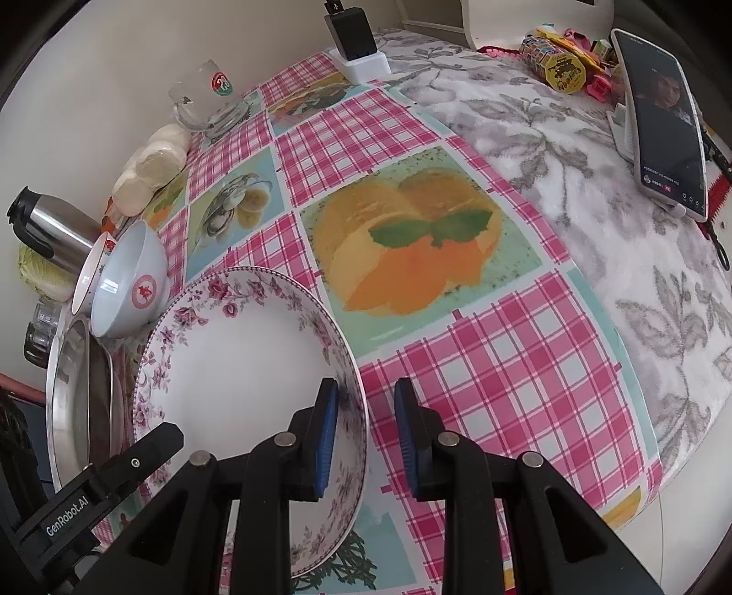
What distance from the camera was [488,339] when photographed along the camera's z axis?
0.403 feet

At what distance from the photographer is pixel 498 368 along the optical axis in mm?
116

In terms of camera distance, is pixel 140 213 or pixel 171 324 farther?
pixel 140 213

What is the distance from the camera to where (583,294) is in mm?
112

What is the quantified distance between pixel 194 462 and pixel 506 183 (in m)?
0.205

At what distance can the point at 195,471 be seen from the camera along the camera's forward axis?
0.059m

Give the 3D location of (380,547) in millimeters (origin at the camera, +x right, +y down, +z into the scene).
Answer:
(8, 115, 104)

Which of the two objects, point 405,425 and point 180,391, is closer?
point 405,425

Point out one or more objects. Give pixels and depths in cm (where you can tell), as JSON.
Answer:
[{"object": "glass mug", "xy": [211, 100]}, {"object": "pale blue bowl", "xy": [133, 284], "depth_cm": 15.7}, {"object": "steel tray", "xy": [73, 389]}, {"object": "steel flask", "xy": [50, 228]}, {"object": "stand", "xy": [621, 136]}, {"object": "charger", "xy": [354, 36]}]

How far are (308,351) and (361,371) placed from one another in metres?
0.030

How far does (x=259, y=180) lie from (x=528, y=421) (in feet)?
0.887

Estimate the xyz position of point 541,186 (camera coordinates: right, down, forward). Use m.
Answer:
(0.112, -0.081, 0.138)

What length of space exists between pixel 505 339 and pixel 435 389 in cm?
4.1

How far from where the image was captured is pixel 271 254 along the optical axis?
0.185 metres

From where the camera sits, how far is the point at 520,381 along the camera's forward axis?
0.110 meters

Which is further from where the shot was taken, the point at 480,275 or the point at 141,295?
the point at 141,295

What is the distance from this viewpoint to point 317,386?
138 millimetres

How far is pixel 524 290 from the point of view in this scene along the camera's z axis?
0.407 feet
